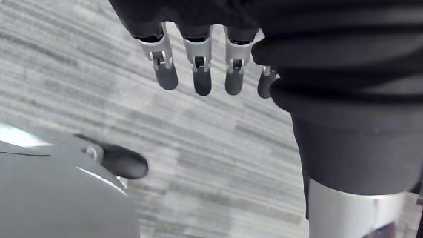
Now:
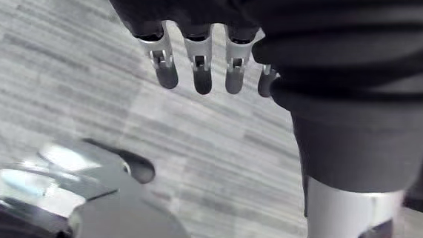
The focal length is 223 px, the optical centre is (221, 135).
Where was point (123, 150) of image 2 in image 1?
[114, 145]
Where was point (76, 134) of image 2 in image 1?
[66, 130]
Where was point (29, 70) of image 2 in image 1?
[14, 65]
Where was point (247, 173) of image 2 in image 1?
[240, 164]
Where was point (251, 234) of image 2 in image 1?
[247, 224]
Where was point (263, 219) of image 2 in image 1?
[258, 209]
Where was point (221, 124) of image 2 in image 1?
[213, 116]
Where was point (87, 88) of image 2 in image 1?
[75, 82]
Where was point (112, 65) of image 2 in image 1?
[101, 59]
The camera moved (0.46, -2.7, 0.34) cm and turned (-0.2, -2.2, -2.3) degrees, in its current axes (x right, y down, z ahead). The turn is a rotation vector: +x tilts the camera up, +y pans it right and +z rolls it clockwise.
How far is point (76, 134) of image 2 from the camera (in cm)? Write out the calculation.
In image 1: (66, 130)
Lens distortion: small
Corrected for the turn = (66, 130) rotated by (0.2, 2.2, 2.3) degrees = (79, 123)
Parallax in y = 123 - 134 = -11 px
Pixels from centre = 123 - 135 = -12 px
Depth = (focal length × move down - pixels from centre × move ahead) / parallax = (223 × (-2.7) - (-12) × 0.34) / (-11) = (-602.1 - (-4.08)) / (-11) = -598.02 / (-11) = 54.4 cm
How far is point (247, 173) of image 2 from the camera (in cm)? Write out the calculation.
In image 1: (240, 164)
Lens distortion: small
Corrected for the turn = (240, 164) rotated by (0.2, 2.2, 2.3) degrees = (247, 164)
Parallax in y = 164 - 173 = -9 px, too small to triangulate
Depth ≈ 68.1 cm
